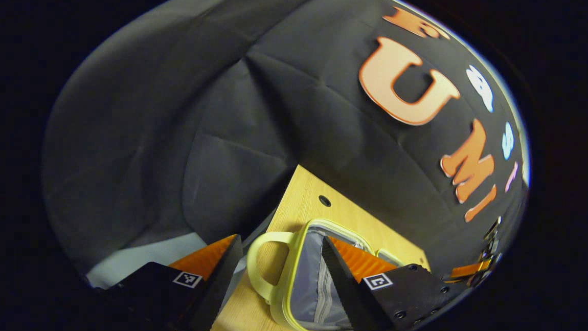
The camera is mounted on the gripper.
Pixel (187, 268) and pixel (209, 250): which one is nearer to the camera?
pixel (187, 268)
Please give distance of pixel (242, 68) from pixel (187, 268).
599 millimetres
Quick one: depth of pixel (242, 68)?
448 millimetres
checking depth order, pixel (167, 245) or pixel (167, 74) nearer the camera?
pixel (167, 74)
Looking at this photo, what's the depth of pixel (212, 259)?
85 millimetres
